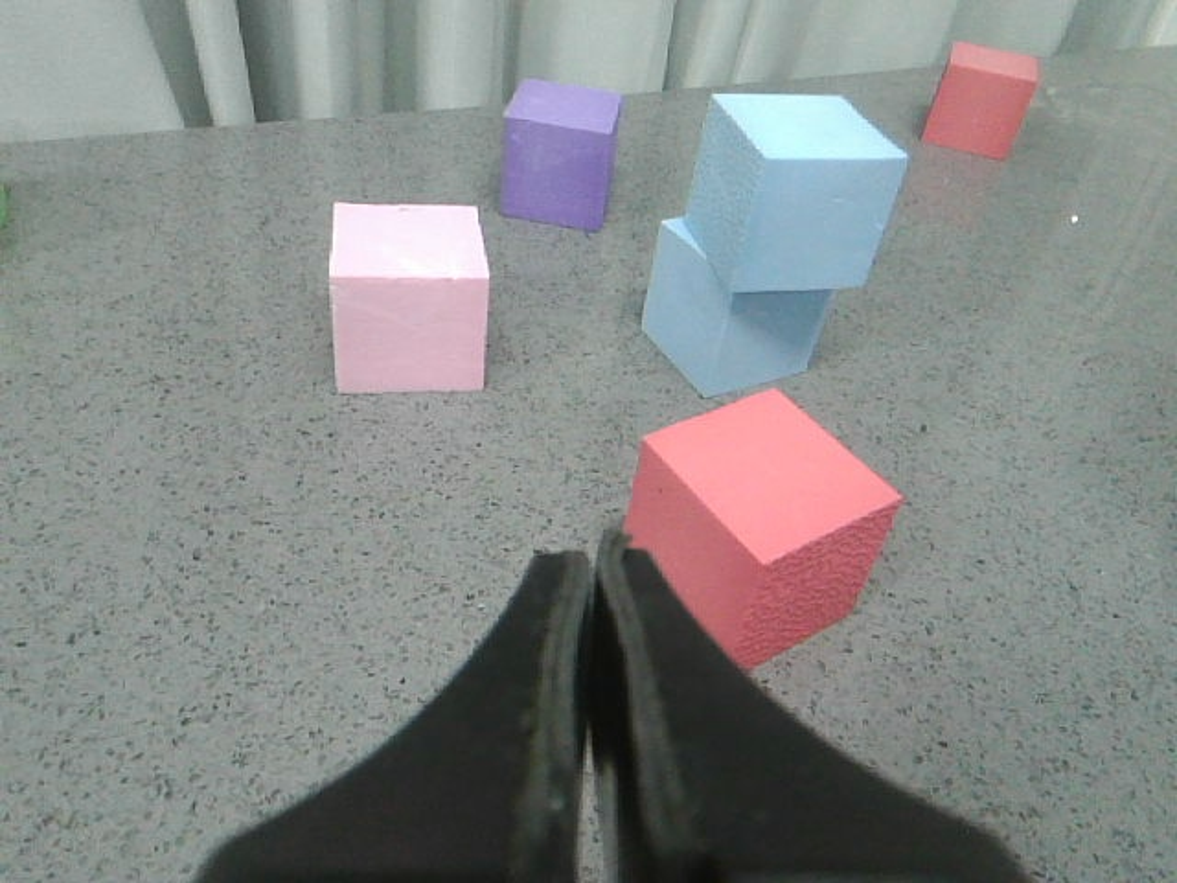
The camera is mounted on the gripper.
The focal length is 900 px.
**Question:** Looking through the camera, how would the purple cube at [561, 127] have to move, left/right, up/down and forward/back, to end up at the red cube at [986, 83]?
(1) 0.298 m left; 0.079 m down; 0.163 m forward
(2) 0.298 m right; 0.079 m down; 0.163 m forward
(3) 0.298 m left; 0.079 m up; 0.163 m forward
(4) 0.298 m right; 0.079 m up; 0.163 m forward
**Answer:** (4)

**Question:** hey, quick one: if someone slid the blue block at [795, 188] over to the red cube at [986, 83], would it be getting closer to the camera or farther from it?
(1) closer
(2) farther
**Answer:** (2)

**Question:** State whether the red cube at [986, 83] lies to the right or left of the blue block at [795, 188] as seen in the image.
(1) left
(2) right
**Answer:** (2)

